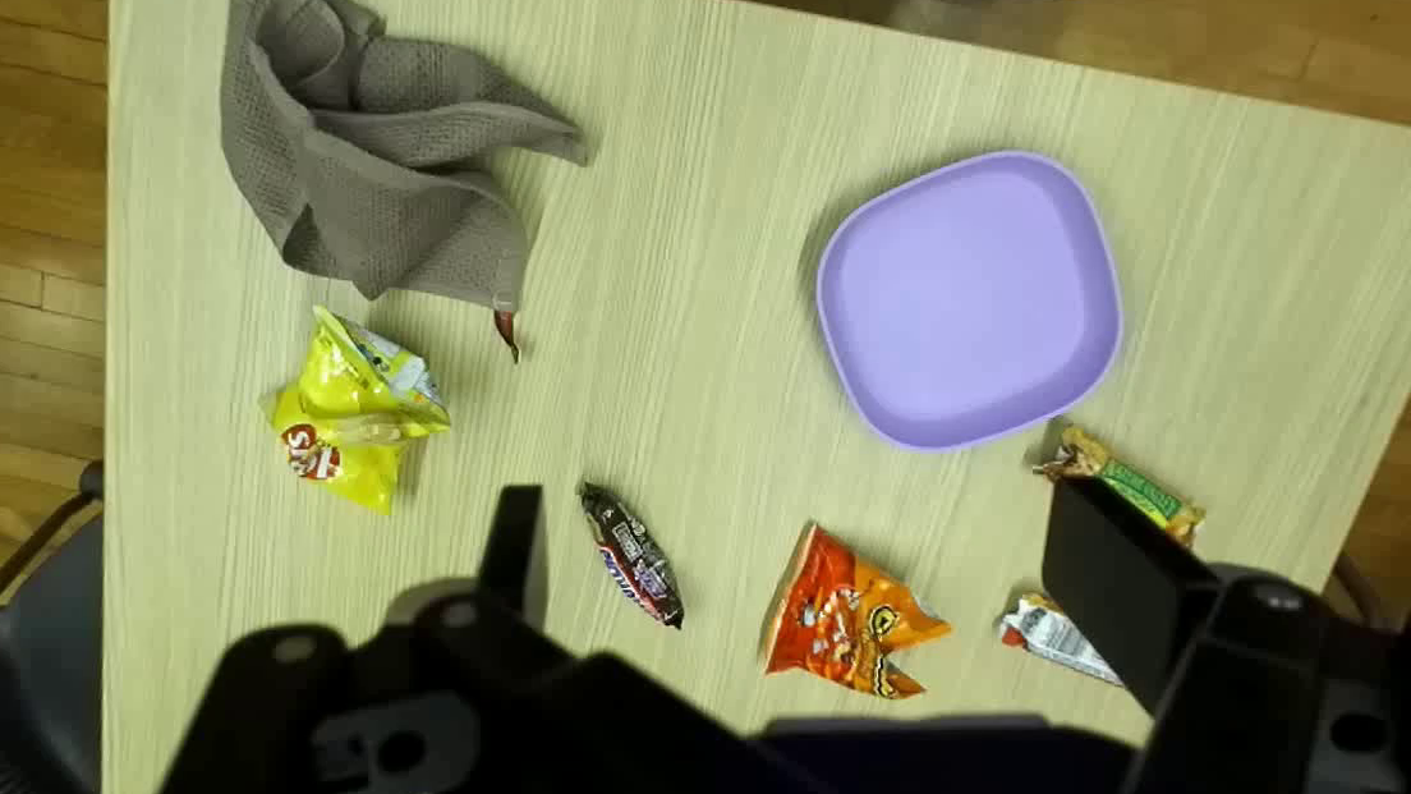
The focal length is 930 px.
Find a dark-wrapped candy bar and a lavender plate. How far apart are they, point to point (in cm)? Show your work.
Dark-wrapped candy bar: at (634, 558), depth ≈ 68.5 cm
Lavender plate: at (970, 302), depth ≈ 63.7 cm
Difference across the image ≈ 29.3 cm
Depth difference = 68.5 - 63.7 = 4.8 cm
Distance = √(difference across the image² + depth difference²) = √(29.3² + 4.8²) = 29.7 cm
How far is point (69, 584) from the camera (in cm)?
106.6
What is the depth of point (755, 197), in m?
0.63
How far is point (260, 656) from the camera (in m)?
0.10
